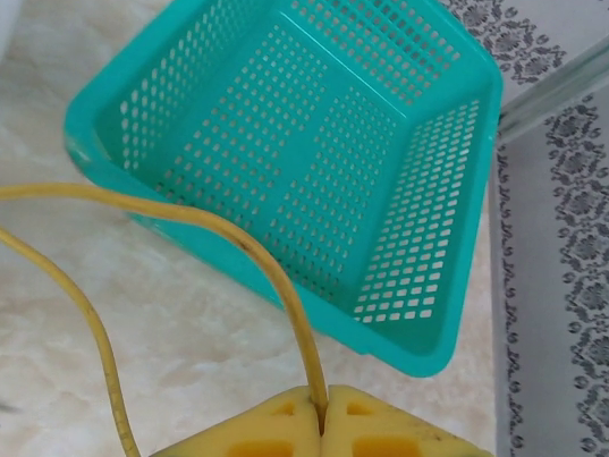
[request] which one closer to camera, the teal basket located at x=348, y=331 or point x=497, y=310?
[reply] The teal basket located at x=348, y=331
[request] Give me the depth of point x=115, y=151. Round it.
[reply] 0.26 meters
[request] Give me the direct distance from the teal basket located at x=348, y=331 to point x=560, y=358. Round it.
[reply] 0.35 meters
